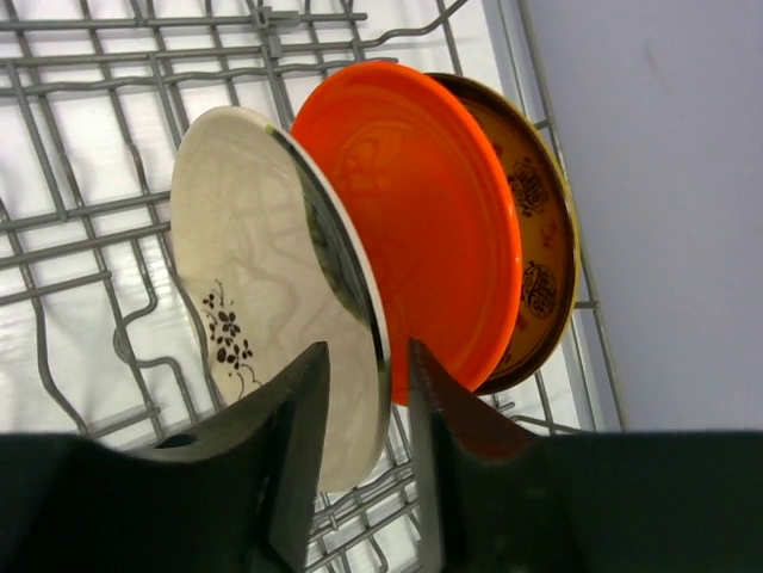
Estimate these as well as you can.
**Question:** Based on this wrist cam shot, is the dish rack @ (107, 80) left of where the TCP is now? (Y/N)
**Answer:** Y

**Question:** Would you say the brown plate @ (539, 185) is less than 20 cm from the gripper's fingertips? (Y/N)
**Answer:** Y

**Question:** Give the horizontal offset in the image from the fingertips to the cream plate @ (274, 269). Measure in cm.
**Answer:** 3.7 cm to the left

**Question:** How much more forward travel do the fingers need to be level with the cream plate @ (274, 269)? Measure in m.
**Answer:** 0.044 m

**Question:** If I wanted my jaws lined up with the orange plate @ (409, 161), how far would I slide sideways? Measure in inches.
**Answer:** 0.6 in to the right

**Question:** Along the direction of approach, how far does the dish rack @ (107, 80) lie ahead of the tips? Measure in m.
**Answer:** 0.139 m

